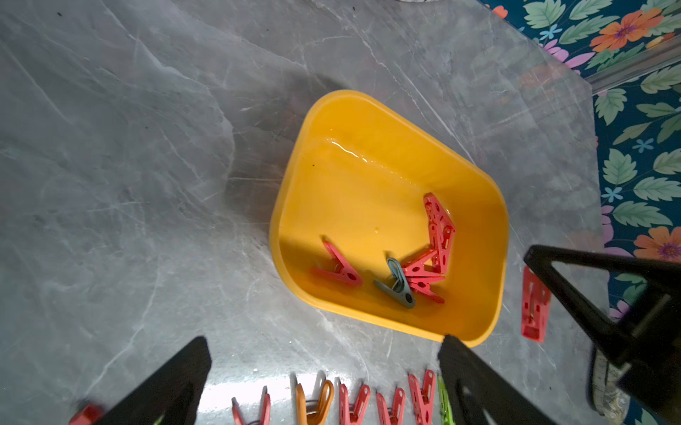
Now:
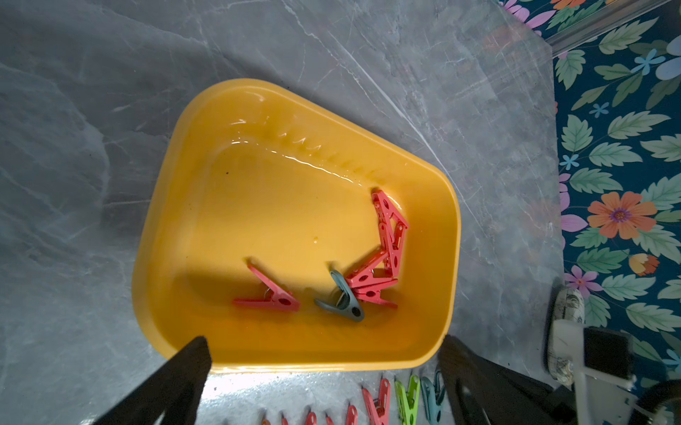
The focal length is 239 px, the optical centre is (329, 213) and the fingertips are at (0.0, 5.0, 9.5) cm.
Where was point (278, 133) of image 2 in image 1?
[356, 137]
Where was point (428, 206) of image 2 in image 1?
[477, 214]
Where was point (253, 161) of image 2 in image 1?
[332, 158]
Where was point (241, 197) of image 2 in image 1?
[322, 186]
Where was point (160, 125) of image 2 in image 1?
[270, 123]
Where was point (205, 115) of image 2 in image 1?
[320, 115]
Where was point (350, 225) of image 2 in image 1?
[405, 222]
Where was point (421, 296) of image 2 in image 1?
[467, 295]
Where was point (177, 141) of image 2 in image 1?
[304, 132]
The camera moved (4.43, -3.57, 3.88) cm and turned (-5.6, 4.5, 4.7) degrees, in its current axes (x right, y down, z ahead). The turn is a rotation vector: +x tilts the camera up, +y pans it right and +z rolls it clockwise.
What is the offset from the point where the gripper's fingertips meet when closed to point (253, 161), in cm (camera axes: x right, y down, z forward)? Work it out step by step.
Same point in image 1: (332, 158)
Lens distortion: small
Without the rotation = (332, 158) rotated by (5.6, -4.5, -4.7) degrees = (307, 133)
Disparity in x = 307 − 253 = 54 px
Pixels from centre = 307 − 329 = -22 px
Depth = (focal length × move right − pixels from centre × move ahead) / disparity = (239 × 4.43 − (-22) × 3.88) / 54 = (1058.77 − (-85.36)) / 54 = 1144.13 / 54 = 21.2 cm
Right of the camera ≈ -6.8 cm
Down from the camera ≈ -4.4 cm
Offset = (right, down, depth) − fingertips = (-6.8, -4.4, 21.2) − (0.0, 5.0, 9.5) = (-6.8, -9.4, 11.7) cm
Between the fingers? no
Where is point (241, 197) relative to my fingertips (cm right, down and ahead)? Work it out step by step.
Same point in image 1: (322, 186)
Lens distortion: small
Without the rotation = (322, 186) rotated by (5.6, -4.5, -4.7) degrees = (300, 163)
Disparity in x = 300 − 241 = 59 px
Pixels from centre = 300 − 329 = -29 px
Depth = (focal length × move right − pixels from centre × move ahead) / disparity = (239 × 4.43 − (-29) × 3.88) / 59 = (1058.77 − (-112.52)) / 59 = 1171.29 / 59 = 19.9 cm
Right of the camera = (x − centre x) × depth / focal length = (241 − 329) × 19.9 / 239 = -7.3 cm
Down from the camera = (y − centre y) × depth / focal length = (197 − 213) × 19.9 / 239 = -1.3 cm
Offset = (right, down, depth) − fingertips = (-7.3, -1.3, 19.9) − (0.0, 5.0, 9.5) = (-7.3, -6.3, 10.4) cm
Between the fingers? no
